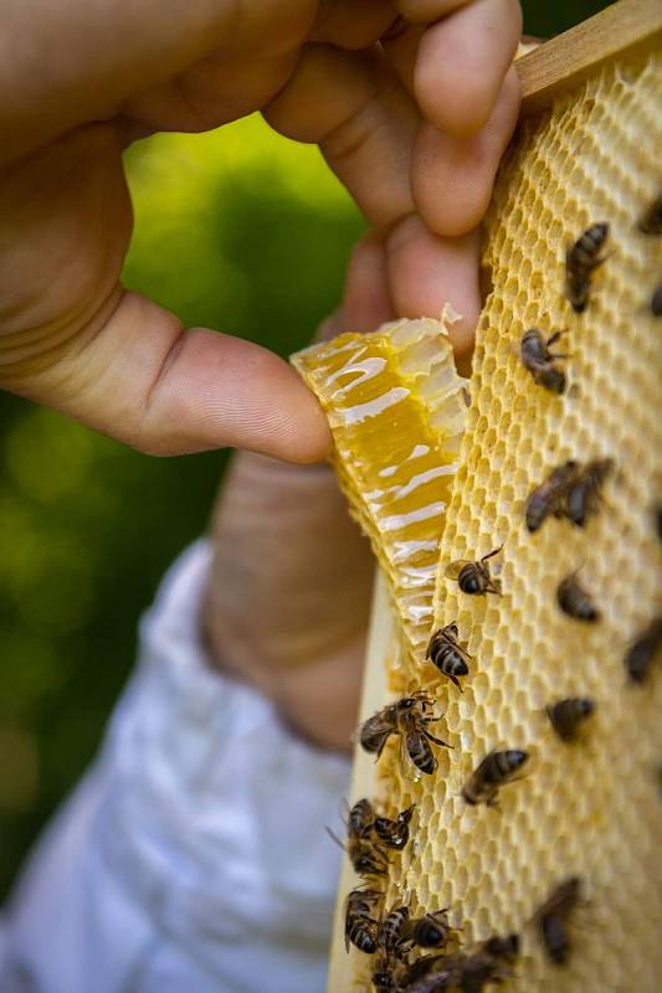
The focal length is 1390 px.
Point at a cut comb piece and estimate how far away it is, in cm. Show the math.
Location: (394, 447)
Edges: (381, 328), (419, 653)
Span in the image = √((419 − 381)² + (653 − 328)²) = 327 px
Real span ≈ 5.9 cm
Distance from the camera = focal length × real span / span in the image = 1390 × 5.9 / 327 = 25.1 cm
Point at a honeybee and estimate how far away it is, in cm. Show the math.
Location: (405, 726)
Edges: (363, 724), (447, 742)
Span in the image = √((447 − 363)² + (742 − 724)²) = 86 px
Real span ≈ 1.5 cm
Distance from the camera = focal length × real span / span in the image = 1390 × 1.5 / 86 = 24.2 cm
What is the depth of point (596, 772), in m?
0.21
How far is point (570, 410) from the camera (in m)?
0.22
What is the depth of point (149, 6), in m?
0.22
